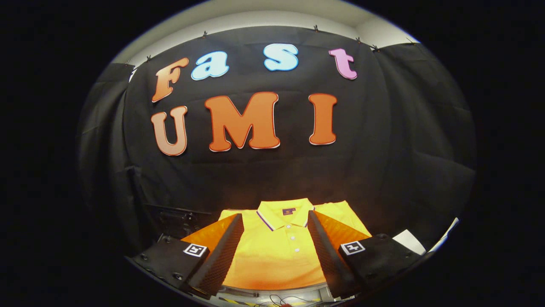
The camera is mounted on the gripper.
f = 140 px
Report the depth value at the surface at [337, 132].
754 mm

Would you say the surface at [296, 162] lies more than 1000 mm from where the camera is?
no

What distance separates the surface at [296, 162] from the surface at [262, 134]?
257 mm

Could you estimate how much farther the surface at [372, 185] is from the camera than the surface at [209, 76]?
304 mm

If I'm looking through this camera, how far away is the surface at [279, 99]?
674 mm

